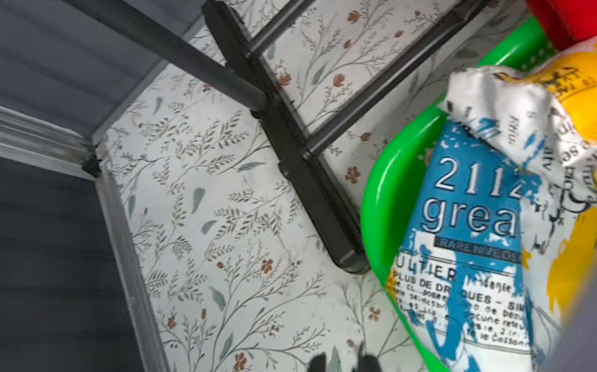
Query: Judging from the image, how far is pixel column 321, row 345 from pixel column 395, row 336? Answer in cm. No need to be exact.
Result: My estimate is 7 cm.
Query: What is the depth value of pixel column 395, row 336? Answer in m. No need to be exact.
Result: Somewhere near 0.37 m.
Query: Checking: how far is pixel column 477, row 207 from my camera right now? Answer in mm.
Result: Close to 238 mm.
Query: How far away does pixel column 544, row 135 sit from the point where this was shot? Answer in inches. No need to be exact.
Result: It's roughly 8 in from the lens.
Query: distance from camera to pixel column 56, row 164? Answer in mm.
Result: Depth: 680 mm.
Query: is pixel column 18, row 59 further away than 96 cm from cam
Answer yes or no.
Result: no
